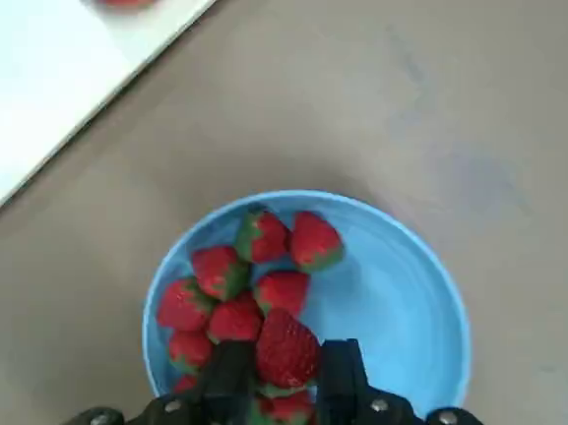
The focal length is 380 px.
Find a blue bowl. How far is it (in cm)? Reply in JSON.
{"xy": [391, 297], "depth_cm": 23.9}
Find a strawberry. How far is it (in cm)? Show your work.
Location: (316, 241)
Opposite edges: (317, 216), (317, 270)
Span in the image = 270 − 216 = 54 px
Real span ≈ 3.0 cm
Distance = focal length × real span / span in the image = 380 × 3.0 / 54 = 21.1 cm
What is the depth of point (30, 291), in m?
0.267
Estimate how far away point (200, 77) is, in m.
0.229
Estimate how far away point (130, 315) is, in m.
0.263
